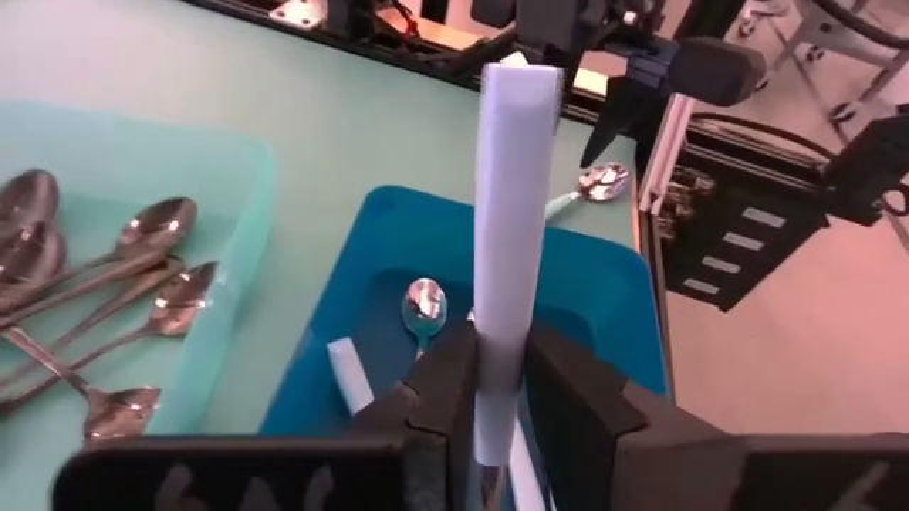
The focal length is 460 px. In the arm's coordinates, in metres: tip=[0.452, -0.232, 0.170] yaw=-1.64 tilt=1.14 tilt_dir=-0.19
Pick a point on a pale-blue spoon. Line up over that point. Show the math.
Pale-blue spoon: at (510, 242)
Where the gripper would land: (500, 340)
Error right in the picture ≈ -0.009 m, after correcting for the viewing angle (in raw pixels, the point is right of the landing spot)
Error up in the picture ≈ -0.001 m
Picture right, in the arm's axes = (cos(yaw), sin(yaw)) = (cos(-1.64), sin(-1.64)) = (-0.069, -0.998)
Picture up, in the arm's axes = (-sin(yaw), cos(yaw)) = (0.998, -0.069)
Move = error right × picture right + error up × picture up = -0.009 × (-0.069, -0.998) + (-0.001) × (0.998, -0.069) = (0.000, 0.009) m
Target = tip + move = (0.452, -0.232) + (0.000, 0.009) = (0.452, -0.223) m
Distance to move = √(0.000² + 0.009²) = 0.009 m
Lined up before moving (within 0.02 m)? 0.009 < 0.02, so yes
